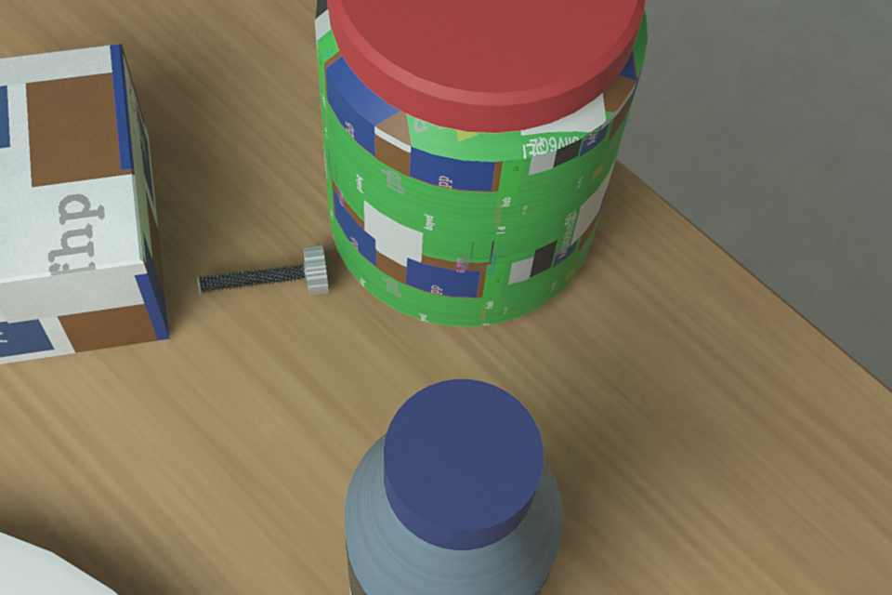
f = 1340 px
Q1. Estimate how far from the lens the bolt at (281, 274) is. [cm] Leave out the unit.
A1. 39.4

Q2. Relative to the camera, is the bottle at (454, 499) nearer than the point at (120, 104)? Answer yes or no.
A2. yes

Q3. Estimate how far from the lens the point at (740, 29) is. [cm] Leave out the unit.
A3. 135.0

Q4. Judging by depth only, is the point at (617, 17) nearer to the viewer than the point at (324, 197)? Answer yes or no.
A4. yes

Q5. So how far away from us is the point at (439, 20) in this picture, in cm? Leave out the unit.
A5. 30.4

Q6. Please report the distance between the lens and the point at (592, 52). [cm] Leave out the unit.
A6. 30.2

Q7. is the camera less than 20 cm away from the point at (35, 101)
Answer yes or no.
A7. no

